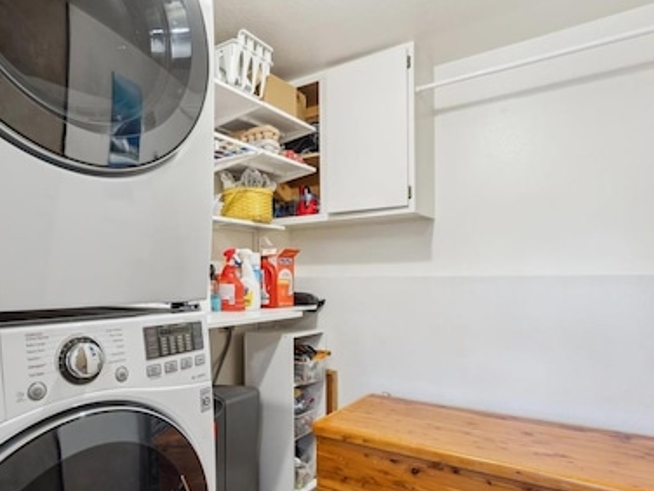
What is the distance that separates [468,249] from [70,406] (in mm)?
1856

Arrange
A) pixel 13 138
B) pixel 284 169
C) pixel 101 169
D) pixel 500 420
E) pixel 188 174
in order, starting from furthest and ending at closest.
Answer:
pixel 284 169
pixel 500 420
pixel 188 174
pixel 101 169
pixel 13 138

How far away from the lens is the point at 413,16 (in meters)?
1.93

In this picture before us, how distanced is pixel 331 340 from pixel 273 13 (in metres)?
1.60

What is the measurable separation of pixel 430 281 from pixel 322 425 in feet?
2.93

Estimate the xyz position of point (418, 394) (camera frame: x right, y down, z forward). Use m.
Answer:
(0.44, 0.74, 2.14)

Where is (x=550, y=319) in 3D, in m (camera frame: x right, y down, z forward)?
(0.93, 0.32, 1.92)

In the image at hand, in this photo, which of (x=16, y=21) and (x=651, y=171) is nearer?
(x=16, y=21)

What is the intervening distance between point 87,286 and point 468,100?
199cm

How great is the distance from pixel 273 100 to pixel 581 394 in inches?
72.7

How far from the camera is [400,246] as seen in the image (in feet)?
7.54

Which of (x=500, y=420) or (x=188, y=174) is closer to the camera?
(x=188, y=174)

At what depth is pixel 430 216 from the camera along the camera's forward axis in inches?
86.5

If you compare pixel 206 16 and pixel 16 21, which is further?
pixel 206 16

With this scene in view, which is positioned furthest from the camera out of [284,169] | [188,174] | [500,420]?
[284,169]

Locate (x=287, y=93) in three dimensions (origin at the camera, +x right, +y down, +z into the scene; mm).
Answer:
(-207, -739, 2176)

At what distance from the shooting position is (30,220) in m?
0.61

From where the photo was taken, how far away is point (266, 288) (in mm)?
2057

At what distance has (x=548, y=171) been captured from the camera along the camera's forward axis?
2.00m

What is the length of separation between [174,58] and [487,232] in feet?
5.41

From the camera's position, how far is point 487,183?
212 centimetres

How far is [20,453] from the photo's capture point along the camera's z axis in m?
0.56

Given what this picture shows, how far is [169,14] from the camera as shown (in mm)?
853
